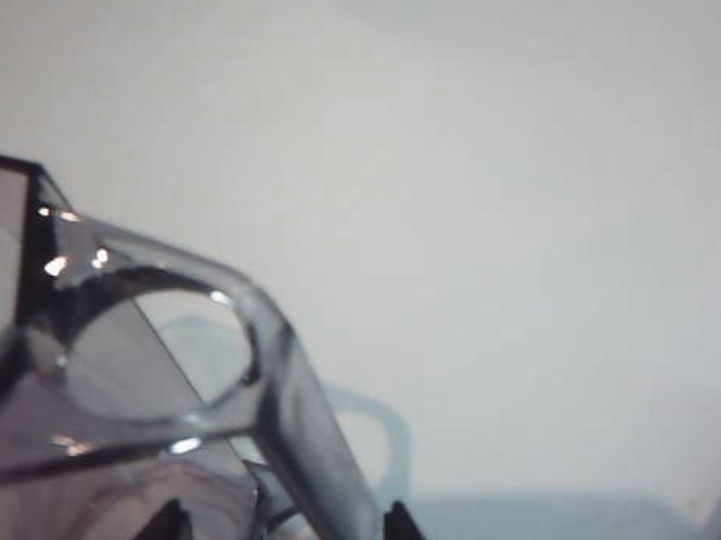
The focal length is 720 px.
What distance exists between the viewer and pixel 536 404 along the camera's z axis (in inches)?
6.80

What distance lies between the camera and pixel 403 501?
16.8 cm

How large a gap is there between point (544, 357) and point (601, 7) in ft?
0.49

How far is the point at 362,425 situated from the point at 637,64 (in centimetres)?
15.1

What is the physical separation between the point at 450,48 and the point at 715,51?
3.60 inches

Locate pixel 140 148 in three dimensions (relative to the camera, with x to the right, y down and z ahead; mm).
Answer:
(-90, -50, 294)

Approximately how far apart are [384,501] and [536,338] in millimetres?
55

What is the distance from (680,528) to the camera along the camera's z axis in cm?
14.7

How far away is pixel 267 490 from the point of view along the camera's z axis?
0.18 metres

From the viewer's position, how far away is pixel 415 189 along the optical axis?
0.23 meters

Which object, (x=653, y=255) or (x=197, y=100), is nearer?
(x=653, y=255)

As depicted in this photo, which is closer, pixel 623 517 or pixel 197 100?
pixel 623 517

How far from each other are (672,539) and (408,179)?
0.13 meters

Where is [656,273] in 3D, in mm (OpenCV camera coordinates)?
(76, 1, 186)

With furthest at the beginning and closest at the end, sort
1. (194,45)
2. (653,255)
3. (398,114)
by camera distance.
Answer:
(194,45), (398,114), (653,255)

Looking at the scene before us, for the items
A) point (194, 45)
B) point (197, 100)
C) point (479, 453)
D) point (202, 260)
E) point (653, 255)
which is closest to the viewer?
point (479, 453)

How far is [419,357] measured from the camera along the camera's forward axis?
191mm

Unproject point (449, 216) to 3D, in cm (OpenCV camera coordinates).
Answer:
(2.7, -1.6, 21.9)

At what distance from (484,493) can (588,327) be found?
0.05 m

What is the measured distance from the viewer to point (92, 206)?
0.909 feet

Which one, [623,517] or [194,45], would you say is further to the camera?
[194,45]

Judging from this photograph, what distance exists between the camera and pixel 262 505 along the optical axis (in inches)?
6.74

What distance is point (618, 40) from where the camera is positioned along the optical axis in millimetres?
248
